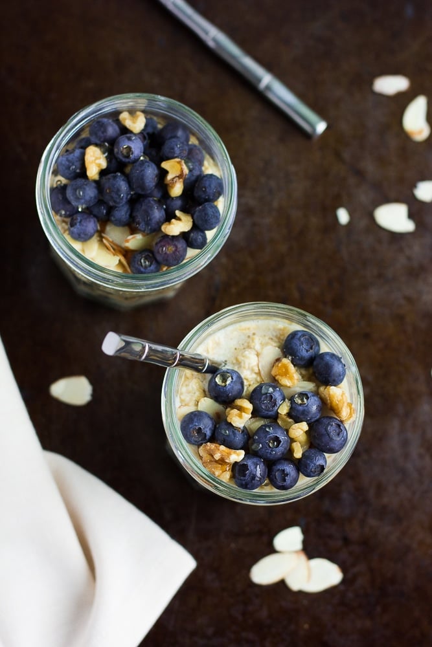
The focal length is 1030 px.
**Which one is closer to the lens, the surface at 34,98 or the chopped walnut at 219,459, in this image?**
chopped walnut at 219,459

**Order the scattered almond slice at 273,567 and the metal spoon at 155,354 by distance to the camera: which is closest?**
metal spoon

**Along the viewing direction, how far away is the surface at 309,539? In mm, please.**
510

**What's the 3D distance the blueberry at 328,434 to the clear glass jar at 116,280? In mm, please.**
113

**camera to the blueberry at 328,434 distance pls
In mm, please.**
435

